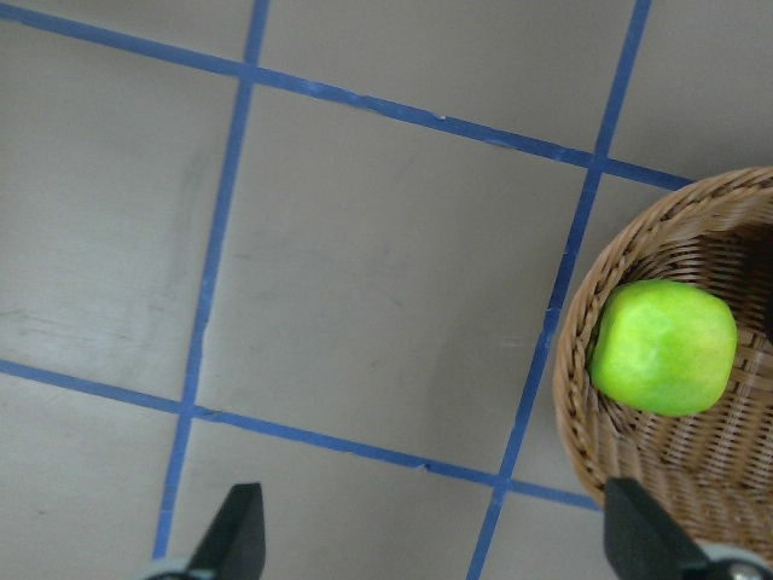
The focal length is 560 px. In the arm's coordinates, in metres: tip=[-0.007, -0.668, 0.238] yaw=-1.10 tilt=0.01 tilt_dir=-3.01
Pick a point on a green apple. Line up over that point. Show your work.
Green apple: at (664, 347)
Where the gripper would land: (407, 333)
Error right in the image ≈ 0.144 m
Error up in the image ≈ 0.003 m
Image right, in the arm's axes = (cos(yaw), sin(yaw)) = (cos(-1.10), sin(-1.10)) = (0.454, -0.891)
Image up, in the arm's axes = (-sin(yaw), cos(yaw)) = (0.891, 0.454)
Move = error right * image right + error up * image up = 0.144 * (0.454, -0.891) + 0.003 * (0.891, 0.454) = (0.068, -0.127) m
Goal = tip + move = (-0.007, -0.668) + (0.068, -0.127) = (0.061, -0.795) m
Distance to move = sqrt(0.068^2 + (-0.127)^2) = 0.144 m
Lined up already (within 0.02 m)? 0.144 >= 0.02, so no
